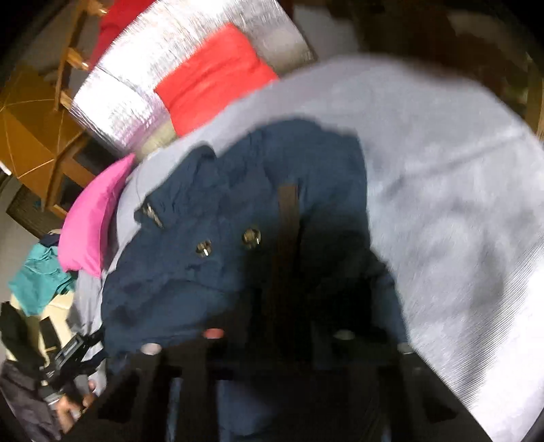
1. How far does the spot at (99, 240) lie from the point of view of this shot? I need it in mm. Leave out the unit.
428
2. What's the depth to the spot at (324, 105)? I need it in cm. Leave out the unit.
25.6
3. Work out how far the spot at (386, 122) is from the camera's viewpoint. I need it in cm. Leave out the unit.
18.2
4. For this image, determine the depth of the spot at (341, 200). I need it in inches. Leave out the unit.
5.4
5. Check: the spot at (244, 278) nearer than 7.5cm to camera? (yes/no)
No.
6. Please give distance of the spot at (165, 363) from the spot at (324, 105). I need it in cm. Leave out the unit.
33.2
